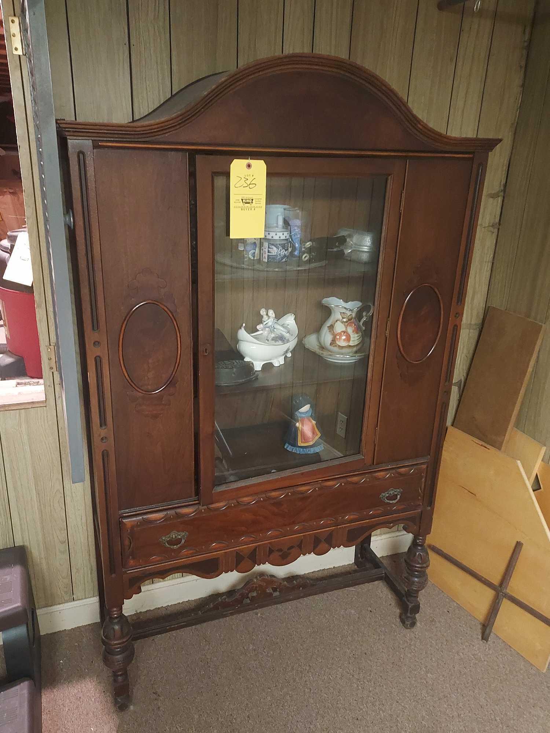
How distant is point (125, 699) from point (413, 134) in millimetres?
1619

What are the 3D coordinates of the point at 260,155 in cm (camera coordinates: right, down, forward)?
(-3, -44, 117)

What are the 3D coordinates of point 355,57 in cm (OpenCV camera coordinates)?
(22, -85, 154)

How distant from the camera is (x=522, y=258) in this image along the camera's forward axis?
5.94 ft

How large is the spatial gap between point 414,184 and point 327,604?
4.55 ft

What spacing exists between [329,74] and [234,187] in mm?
303

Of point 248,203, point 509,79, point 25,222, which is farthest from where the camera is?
point 509,79

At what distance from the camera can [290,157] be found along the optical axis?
3.95ft

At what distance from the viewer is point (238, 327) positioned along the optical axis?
4.55 ft

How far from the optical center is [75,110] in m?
1.31

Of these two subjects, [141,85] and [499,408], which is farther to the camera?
[499,408]

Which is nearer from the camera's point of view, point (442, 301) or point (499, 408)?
point (442, 301)

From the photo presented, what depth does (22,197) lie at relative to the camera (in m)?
1.40

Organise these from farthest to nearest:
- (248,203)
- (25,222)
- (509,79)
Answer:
(509,79) > (25,222) > (248,203)

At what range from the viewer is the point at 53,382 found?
149 cm

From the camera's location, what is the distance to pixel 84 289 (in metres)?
1.12

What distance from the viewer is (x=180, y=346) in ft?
4.03

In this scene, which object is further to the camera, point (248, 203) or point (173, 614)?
point (173, 614)

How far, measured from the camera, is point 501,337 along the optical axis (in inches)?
74.0

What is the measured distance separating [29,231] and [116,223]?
38 cm

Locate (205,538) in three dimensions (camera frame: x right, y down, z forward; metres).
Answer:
(-0.17, 0.43, 1.42)

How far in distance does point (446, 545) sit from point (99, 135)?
67.0 inches

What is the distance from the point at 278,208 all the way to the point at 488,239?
935mm
